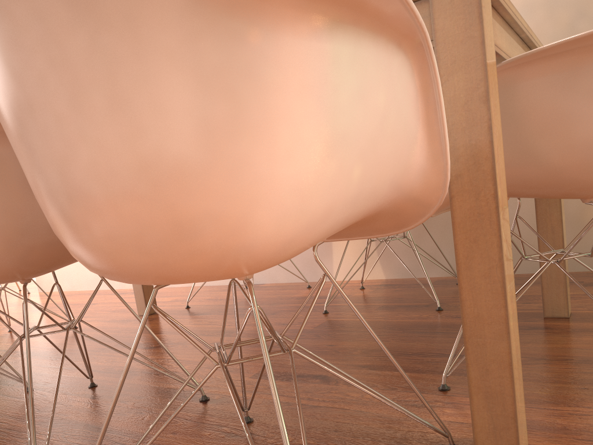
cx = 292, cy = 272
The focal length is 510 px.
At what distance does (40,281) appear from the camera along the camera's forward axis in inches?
181

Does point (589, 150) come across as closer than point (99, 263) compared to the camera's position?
No

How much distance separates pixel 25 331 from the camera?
1.10 m

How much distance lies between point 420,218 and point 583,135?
1.31 ft

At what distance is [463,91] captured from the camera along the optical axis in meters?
0.79

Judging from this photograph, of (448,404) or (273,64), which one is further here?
(448,404)

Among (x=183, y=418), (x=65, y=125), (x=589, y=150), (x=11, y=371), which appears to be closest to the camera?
(x=65, y=125)

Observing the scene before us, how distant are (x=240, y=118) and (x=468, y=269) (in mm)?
491

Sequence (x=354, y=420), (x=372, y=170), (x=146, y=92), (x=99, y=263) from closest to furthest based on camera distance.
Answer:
1. (x=146, y=92)
2. (x=99, y=263)
3. (x=372, y=170)
4. (x=354, y=420)

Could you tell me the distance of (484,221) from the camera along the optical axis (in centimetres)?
81

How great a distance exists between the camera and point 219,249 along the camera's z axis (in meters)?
0.59

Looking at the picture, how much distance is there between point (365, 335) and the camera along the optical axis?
5.86ft

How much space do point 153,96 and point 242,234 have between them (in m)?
0.17

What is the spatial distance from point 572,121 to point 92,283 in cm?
390

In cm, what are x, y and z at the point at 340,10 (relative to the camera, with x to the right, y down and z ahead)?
(5, -28, 55)

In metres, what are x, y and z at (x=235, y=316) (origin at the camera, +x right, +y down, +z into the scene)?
(-0.11, 0.09, 1.03)

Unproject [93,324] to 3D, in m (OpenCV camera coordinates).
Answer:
(-1.06, 0.28, 2.71)

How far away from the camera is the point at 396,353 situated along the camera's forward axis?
1543 millimetres

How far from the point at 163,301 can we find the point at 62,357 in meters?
1.99

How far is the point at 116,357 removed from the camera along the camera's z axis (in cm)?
197

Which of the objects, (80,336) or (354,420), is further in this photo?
(80,336)

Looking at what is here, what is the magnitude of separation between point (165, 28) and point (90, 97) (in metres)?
0.11

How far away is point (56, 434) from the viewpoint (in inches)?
51.2
